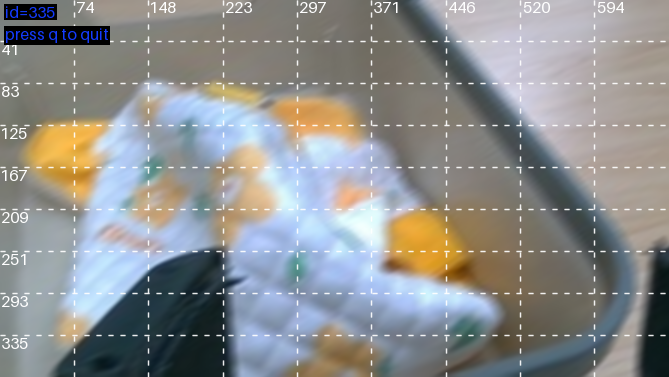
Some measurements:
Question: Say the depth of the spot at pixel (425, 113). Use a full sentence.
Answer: The z-distance from the camera to the spot at pixel (425, 113) is 27.5 cm.

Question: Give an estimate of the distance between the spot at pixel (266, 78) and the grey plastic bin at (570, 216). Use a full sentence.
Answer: The spot at pixel (266, 78) and the grey plastic bin at (570, 216) sit about 22.2 cm from each other.

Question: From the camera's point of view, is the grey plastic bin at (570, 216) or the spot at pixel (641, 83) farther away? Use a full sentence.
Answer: Between the spot at pixel (641, 83) and the grey plastic bin at (570, 216), the greater distance from the camera belongs to the spot at pixel (641, 83).

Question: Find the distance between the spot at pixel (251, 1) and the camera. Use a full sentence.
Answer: The photo places the spot at pixel (251, 1) at a depth of 34.5 cm.

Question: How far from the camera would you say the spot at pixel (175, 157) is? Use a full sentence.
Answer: In camera coordinates, the spot at pixel (175, 157) has a depth of 24.4 cm.

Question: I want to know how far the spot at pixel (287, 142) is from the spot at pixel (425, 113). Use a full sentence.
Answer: The actual distance between the spot at pixel (287, 142) and the spot at pixel (425, 113) is close to 9.1 cm.

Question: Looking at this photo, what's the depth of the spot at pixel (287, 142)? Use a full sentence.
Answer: In camera coordinates, the spot at pixel (287, 142) has a depth of 20.3 cm.

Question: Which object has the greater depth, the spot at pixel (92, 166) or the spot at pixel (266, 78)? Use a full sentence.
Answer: Of the spot at pixel (92, 166) and the spot at pixel (266, 78), the more remote from the camera is the spot at pixel (266, 78).

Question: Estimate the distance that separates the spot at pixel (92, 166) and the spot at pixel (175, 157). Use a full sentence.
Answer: The spot at pixel (92, 166) and the spot at pixel (175, 157) are 7.3 cm apart.

